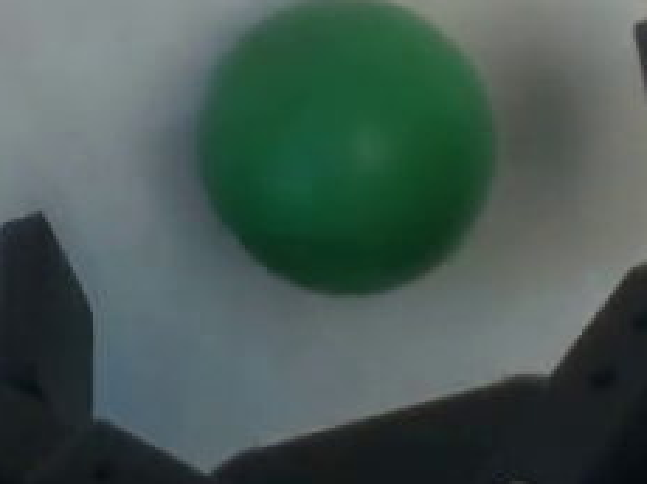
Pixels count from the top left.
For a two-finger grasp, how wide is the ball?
The ball: about 0.044 m.
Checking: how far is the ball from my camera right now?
The camera is 0.238 m from the ball.
